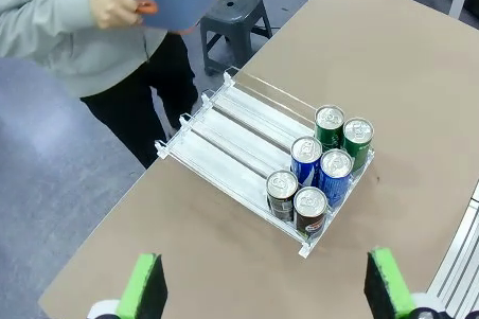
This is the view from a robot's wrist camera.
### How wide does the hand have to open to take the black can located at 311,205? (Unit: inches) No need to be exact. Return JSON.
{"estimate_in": 2}

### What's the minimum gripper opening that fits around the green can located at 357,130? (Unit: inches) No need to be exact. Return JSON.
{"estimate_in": 2}

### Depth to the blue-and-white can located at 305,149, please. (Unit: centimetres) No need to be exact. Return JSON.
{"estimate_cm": 62}

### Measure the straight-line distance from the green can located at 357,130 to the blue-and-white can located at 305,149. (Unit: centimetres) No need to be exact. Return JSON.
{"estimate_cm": 10}

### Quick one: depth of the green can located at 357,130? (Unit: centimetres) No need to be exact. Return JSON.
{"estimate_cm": 63}

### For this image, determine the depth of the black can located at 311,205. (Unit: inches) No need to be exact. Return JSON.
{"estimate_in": 23}

